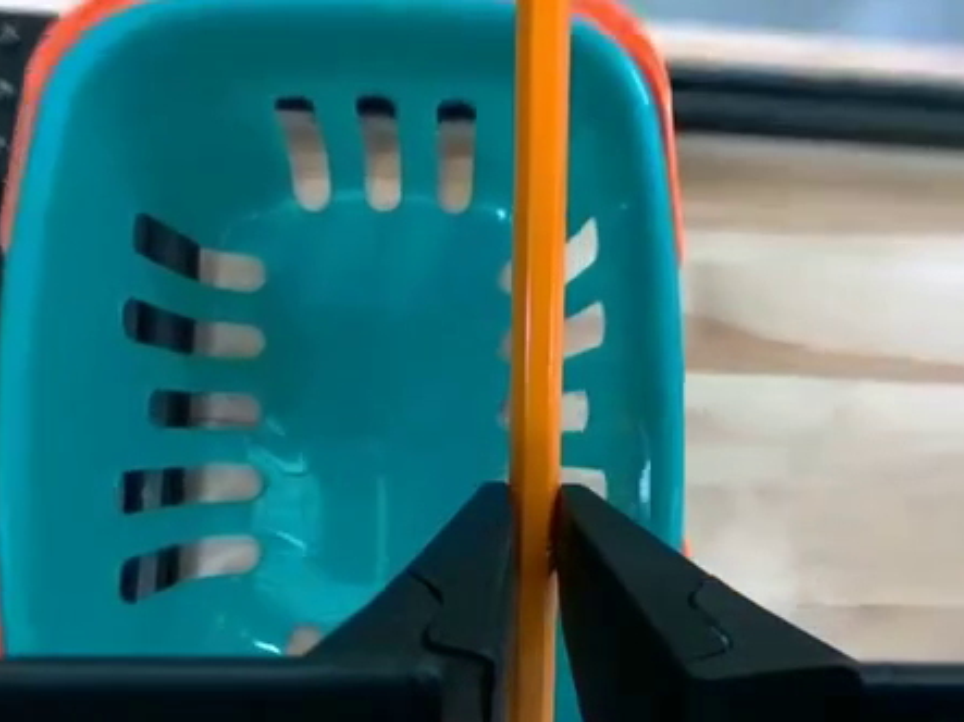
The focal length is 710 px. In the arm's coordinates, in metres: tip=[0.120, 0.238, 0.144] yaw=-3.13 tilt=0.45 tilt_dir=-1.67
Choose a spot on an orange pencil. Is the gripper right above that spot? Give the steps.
Orange pencil: pixel (538, 259)
Spot straight below the gripper: (488, 489)
Gap right in the image ≈ -0.004 m
Gap up in the image ≈ 0.035 m
Image right, in the arm's axes = (cos(yaw), sin(yaw)) = (cos(-3.13), sin(-3.13)) = (-1.000, -0.012)
Image up, in the arm's axes = (-sin(yaw), cos(yaw)) = (0.012, -1.000)
Move = gap right * image right + gap up * image up = -0.004 * (-1.000, -0.012) + 0.035 * (0.012, -1.000) = (0.004, -0.035) m
Target = tip + move = (0.120, 0.238) + (0.004, -0.035) = (0.124, 0.203) m
Length of the move = sqrt(0.004^2 + (-0.035)^2) = 0.035 m
Lined up (within 0.02 m)? 0.035 >= 0.02, so no
